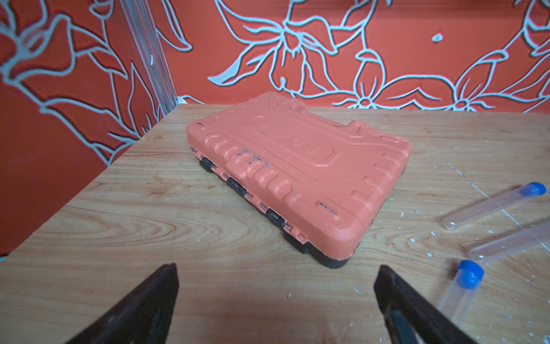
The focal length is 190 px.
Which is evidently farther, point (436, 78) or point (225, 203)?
point (436, 78)

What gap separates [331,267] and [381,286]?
0.104 metres

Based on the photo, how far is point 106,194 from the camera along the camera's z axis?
0.263 metres

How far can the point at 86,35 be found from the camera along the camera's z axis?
12.16 inches

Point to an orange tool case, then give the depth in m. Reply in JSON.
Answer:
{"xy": [298, 167], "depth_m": 0.210}

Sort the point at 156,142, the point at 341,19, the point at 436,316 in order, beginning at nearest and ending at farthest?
the point at 436,316, the point at 156,142, the point at 341,19

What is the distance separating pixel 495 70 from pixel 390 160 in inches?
17.89

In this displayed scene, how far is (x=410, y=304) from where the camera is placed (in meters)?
0.068

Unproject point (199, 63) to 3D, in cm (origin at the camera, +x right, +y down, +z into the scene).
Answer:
(-18.6, -22.5, 45.2)

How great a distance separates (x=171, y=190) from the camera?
0.267 m

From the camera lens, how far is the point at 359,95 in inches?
18.79

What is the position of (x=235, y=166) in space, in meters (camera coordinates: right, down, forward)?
(-0.047, 0.000, 0.213)

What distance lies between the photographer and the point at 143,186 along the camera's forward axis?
0.274 metres

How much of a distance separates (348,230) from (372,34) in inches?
16.58

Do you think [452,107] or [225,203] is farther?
[452,107]

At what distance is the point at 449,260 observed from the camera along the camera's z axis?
0.623 ft

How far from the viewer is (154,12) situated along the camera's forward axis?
39.9 centimetres

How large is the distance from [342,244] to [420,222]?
0.139m
